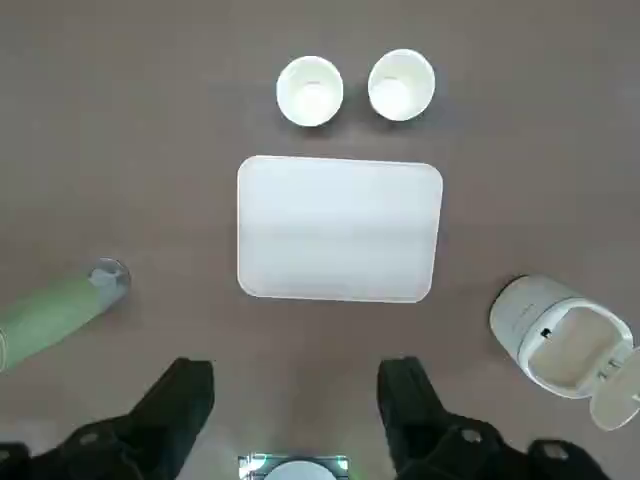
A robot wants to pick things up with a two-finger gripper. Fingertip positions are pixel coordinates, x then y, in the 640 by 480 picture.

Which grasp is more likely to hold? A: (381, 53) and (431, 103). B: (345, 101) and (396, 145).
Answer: A

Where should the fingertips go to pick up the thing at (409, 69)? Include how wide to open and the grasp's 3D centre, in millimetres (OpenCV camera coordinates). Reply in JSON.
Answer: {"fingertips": [[377, 57], [424, 113]], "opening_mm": 90, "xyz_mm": [97, -197, 479]}

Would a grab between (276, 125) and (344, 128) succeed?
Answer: No

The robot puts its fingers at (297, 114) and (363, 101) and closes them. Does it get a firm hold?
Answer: No

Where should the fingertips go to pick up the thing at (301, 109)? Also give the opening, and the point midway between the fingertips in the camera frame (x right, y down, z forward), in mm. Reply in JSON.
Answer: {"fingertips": [[276, 102], [345, 86]], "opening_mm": 90, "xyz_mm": [-15, -190, 489]}

